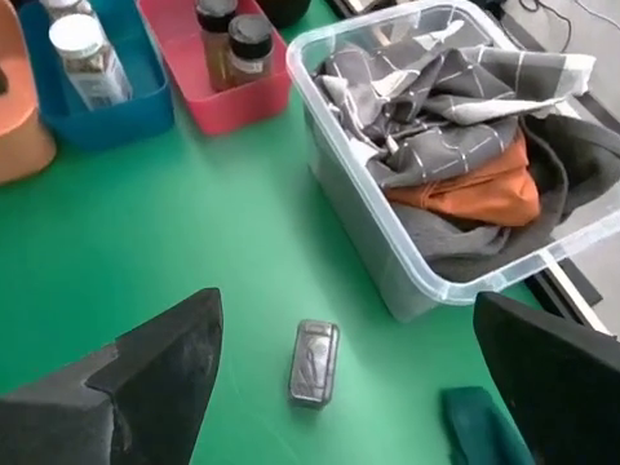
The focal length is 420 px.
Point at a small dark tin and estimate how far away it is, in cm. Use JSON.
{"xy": [314, 362], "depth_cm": 30.1}
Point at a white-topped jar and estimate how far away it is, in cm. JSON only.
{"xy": [89, 58], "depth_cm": 40.6}
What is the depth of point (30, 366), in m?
0.368
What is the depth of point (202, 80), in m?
0.523
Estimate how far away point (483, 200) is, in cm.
30.8
